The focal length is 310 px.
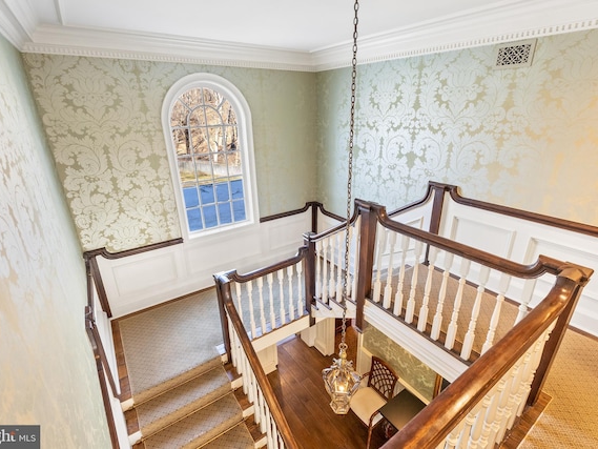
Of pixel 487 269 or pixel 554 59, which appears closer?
pixel 487 269

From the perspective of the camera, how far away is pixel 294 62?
4.05m

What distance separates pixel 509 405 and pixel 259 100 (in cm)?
386

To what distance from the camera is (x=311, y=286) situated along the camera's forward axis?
10.7 ft

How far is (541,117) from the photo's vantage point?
7.78 feet

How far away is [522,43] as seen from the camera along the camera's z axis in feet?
7.73

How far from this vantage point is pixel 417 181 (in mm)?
3368

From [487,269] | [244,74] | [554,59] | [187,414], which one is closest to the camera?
[487,269]

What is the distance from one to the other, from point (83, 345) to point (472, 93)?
350cm

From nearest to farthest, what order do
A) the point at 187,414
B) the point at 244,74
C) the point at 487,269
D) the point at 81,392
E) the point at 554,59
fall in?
1. the point at 81,392
2. the point at 487,269
3. the point at 554,59
4. the point at 187,414
5. the point at 244,74

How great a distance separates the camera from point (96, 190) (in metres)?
3.26

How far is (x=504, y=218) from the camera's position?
8.95ft

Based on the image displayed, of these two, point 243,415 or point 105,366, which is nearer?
point 105,366

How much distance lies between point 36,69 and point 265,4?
6.97ft

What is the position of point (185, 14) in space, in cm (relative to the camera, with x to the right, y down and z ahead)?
(-88, -163, 243)

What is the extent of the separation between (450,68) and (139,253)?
3796 mm

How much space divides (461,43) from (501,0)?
1.66ft

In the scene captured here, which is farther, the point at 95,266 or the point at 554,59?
the point at 95,266

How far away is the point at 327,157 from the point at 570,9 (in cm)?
287

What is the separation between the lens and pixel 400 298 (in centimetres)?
235

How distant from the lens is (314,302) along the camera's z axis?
3.32 meters

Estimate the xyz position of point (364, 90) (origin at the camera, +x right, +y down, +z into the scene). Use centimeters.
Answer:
(78, -159, 371)

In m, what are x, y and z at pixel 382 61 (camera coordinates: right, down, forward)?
(0.92, -1.80, 3.42)
